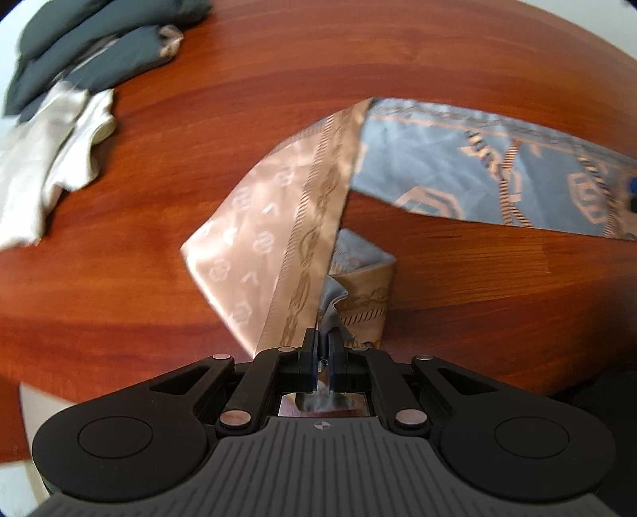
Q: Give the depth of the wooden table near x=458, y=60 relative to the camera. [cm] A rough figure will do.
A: 29 centimetres.
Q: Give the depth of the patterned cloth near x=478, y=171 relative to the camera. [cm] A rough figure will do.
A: 24 centimetres.
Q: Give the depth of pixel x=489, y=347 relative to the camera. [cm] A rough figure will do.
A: 20 centimetres.
